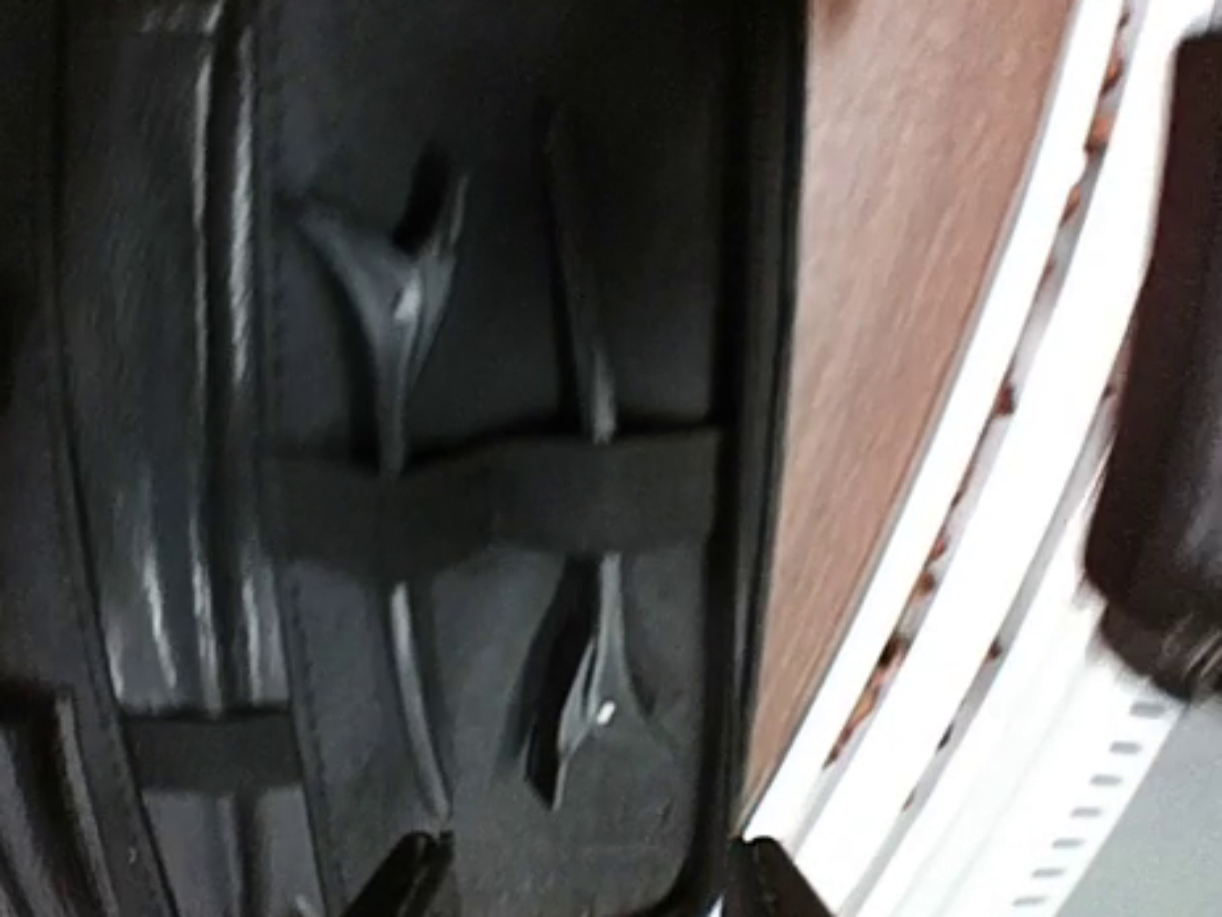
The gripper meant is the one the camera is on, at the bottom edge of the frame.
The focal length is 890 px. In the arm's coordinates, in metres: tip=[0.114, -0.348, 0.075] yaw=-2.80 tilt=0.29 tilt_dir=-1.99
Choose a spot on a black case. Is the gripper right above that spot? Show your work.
Black case: at (64, 530)
Where the gripper would land: (515, 636)
Offset right in the picture ≈ -0.075 m
Offset up in the picture ≈ 0.028 m
Picture right, in the arm's axes = (cos(yaw), sin(yaw)) = (cos(-2.80), sin(-2.80)) = (-0.942, -0.335)
Picture up, in the arm's axes = (-sin(yaw), cos(yaw)) = (0.335, -0.942)
Move = offset right · picture right + offset up · picture up = -0.075 · (-0.942, -0.335) + 0.028 · (0.335, -0.942) = (0.080, -0.001) m
Goal = tip + move = (0.114, -0.348) + (0.080, -0.001) = (0.194, -0.349) m
Length of the move = √(0.080² + (-0.001)²) = 0.080 m
Lined up (within 0.02 m)? 0.080 ≥ 0.02, so no
